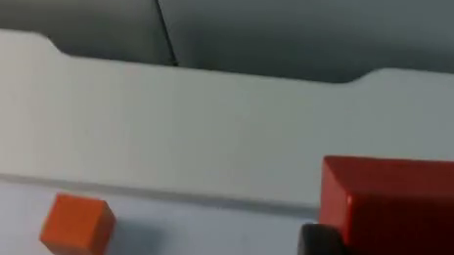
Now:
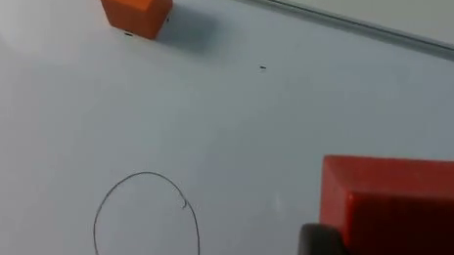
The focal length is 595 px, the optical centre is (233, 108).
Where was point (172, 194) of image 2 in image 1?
out of view
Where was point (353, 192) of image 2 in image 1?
on the gripper
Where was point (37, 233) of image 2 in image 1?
out of view
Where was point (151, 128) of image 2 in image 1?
out of view
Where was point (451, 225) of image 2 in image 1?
on the gripper
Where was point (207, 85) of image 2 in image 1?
out of view
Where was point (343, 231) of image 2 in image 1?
on the gripper
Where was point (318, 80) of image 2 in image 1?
out of view
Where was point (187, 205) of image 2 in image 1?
out of view
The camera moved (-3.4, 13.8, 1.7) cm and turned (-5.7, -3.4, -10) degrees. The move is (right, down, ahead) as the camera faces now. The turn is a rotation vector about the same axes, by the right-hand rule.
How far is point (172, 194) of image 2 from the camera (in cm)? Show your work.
In image 1: out of view, so can't triangulate
Estimated depth ≈ 51.8 cm
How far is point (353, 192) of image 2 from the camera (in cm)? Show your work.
In image 1: it moves with the camera, so can't triangulate
Estimated depth ≈ 10.5 cm
